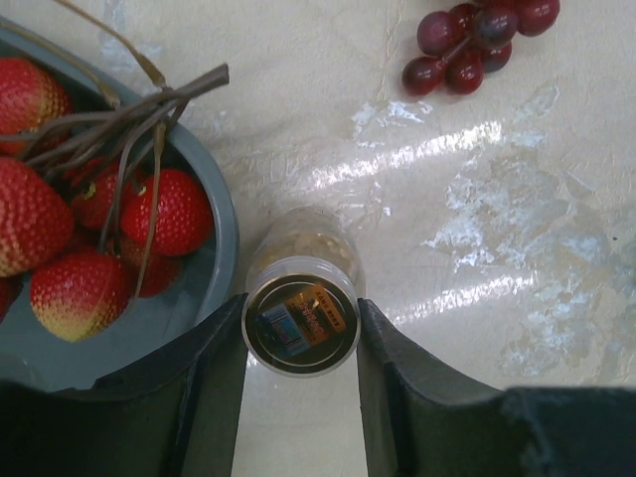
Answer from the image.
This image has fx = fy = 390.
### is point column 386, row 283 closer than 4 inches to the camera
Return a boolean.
False

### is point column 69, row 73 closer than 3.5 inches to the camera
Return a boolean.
False

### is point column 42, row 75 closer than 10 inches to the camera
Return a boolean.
True

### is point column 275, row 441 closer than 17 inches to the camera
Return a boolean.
True

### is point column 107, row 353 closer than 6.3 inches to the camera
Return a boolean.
False

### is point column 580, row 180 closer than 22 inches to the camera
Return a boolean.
True

